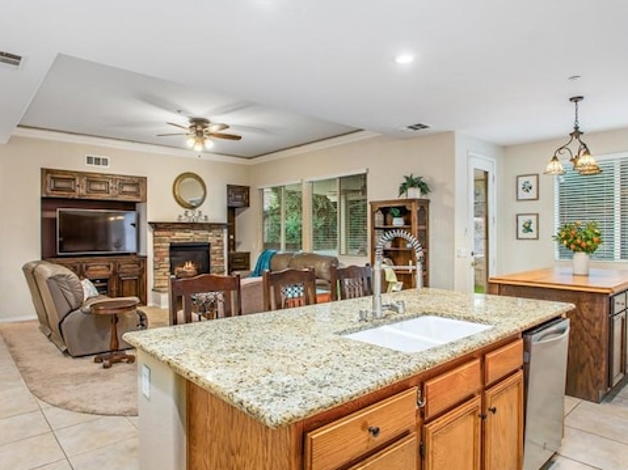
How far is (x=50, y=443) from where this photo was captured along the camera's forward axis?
2622mm

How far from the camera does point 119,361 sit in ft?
13.8

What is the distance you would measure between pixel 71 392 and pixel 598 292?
425 centimetres

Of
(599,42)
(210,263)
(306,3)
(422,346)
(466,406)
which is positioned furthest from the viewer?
(210,263)

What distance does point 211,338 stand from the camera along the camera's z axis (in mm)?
1715

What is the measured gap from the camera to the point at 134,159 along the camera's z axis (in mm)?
7340

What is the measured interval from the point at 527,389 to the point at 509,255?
4792mm

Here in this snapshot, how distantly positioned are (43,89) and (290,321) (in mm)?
4304

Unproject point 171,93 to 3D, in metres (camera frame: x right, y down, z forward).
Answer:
(-1.59, -1.58, 4.75)

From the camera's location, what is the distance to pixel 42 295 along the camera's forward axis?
15.4 feet

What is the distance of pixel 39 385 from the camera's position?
3574 millimetres

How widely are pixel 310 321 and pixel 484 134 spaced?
15.2 ft

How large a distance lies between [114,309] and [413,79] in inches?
138

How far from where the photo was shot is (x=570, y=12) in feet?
8.44

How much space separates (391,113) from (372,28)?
1989 millimetres

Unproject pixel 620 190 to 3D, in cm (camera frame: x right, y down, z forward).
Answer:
(389, -56, 546)

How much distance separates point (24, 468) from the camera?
7.69ft

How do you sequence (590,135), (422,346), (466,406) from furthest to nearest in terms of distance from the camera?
(590,135)
(422,346)
(466,406)

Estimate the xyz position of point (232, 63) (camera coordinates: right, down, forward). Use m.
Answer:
(-0.62, -1.31, 3.28)

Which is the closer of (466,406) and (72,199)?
(466,406)

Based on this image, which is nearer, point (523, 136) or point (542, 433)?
point (542, 433)

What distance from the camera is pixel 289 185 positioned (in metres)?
8.14

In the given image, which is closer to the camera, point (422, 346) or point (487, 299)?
point (422, 346)
